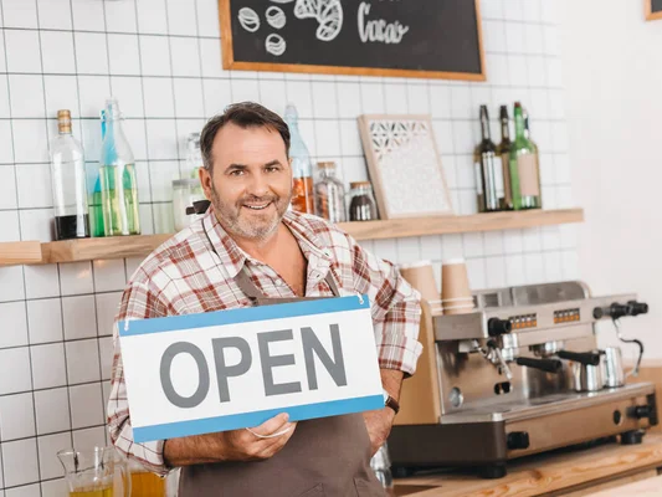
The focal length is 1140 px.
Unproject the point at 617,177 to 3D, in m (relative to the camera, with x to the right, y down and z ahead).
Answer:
(0.99, -0.25, 3.94)

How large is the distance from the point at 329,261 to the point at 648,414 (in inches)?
53.3

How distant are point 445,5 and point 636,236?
1026 mm

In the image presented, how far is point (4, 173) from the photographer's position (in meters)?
2.75

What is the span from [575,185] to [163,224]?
1.69 metres

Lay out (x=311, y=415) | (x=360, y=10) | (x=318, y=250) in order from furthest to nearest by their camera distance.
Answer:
(x=360, y=10) > (x=318, y=250) > (x=311, y=415)

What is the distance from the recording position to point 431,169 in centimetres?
360

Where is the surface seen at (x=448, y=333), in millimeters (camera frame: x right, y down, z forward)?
(312, 225, 3013)

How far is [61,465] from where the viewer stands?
2785 millimetres

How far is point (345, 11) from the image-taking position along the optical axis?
136 inches

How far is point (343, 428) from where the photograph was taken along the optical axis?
2207 mm

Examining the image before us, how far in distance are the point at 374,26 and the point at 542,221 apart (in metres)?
0.85

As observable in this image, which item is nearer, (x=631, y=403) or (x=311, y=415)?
(x=311, y=415)

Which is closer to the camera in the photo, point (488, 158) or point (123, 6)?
point (123, 6)

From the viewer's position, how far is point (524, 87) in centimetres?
395

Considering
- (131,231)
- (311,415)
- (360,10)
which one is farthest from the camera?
(360,10)

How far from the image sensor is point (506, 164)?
148 inches

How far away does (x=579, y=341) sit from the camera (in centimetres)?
338

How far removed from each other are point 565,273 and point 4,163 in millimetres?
2104

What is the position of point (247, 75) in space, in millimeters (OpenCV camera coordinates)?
(-237, -493, 3236)

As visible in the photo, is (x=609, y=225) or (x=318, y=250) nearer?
(x=318, y=250)

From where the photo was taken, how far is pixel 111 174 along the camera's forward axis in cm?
281

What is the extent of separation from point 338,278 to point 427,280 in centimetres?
84
